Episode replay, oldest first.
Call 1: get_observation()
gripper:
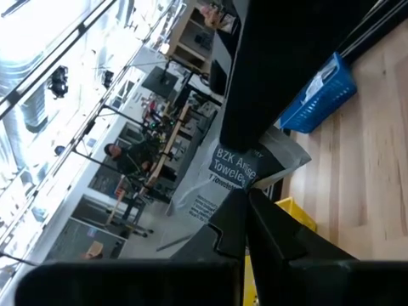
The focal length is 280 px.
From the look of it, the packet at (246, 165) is 0.11m from the camera.
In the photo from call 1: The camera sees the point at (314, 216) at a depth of 0.40m.
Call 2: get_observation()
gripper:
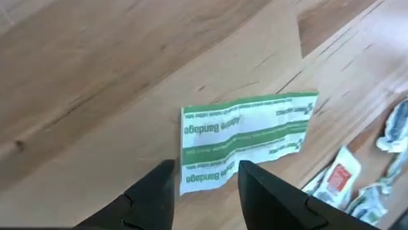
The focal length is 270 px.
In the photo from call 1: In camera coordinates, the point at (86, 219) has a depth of 3.92m.
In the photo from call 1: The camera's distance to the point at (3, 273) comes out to 3.42m.
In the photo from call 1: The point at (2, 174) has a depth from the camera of 3.45m.
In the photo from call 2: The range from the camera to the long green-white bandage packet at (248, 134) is 0.12m.
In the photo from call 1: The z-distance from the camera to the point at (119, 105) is 4.20m.
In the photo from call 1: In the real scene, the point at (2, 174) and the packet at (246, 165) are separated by 4.13m, point to point.
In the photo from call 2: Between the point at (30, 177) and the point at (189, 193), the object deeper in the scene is the point at (189, 193).
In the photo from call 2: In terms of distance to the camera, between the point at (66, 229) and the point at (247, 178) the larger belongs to the point at (247, 178).
